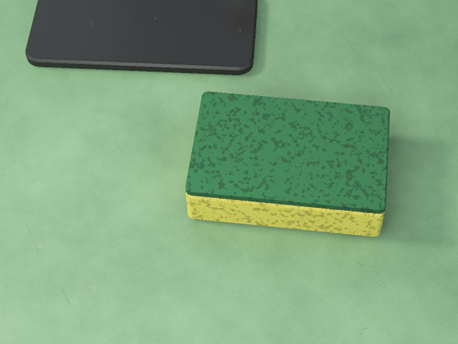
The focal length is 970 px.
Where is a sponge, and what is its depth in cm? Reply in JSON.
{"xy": [289, 163], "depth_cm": 56.4}
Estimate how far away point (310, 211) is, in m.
0.556
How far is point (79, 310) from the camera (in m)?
0.548
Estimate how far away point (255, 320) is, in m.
0.542
